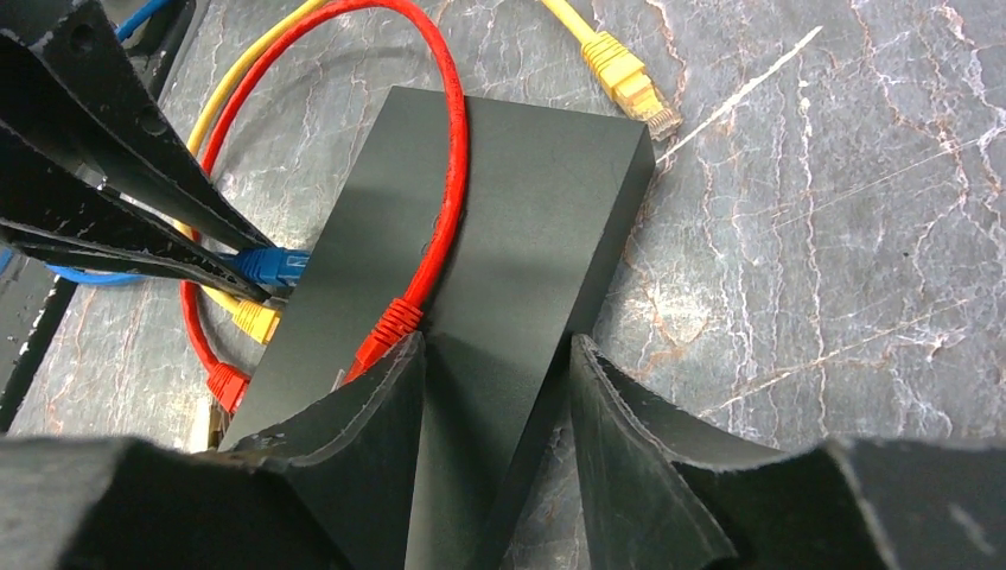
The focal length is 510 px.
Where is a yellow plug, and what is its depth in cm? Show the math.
Location: (616, 65)
Opposite edges: (612, 99), (647, 75)
Span in the image = √((647 − 612)² + (99 − 75)²) = 42 px
Physical span ≈ 1.3 cm
Distance from the camera = focal length × physical span ÷ span in the image = 510 × 1.3 ÷ 42 = 15.8 cm
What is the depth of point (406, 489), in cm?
11.0
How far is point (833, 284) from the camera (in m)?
0.139
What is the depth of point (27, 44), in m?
0.112
